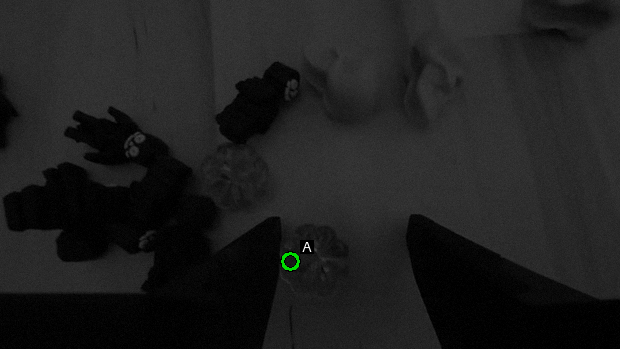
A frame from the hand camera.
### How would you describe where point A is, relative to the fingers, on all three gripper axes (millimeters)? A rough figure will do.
left 17 millimetres, down 5 millimetres and back 11 millimetres

